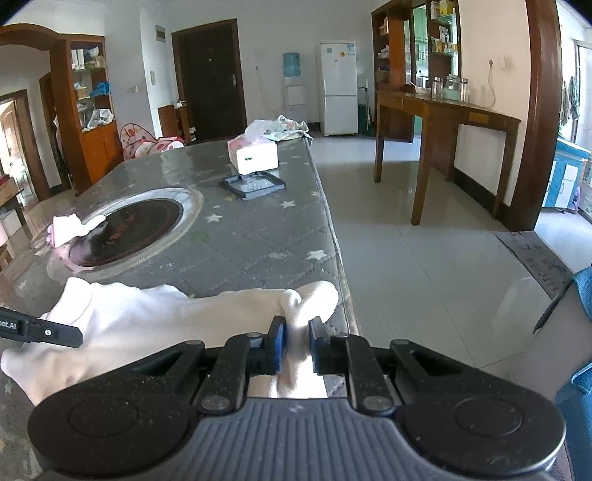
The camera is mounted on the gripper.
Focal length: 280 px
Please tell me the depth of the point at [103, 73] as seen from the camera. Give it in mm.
2400

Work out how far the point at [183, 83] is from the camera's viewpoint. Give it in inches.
138.3

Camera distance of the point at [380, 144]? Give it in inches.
79.1

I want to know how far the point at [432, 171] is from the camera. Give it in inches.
95.4

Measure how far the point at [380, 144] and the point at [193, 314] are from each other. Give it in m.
2.181

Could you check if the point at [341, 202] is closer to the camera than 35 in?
no

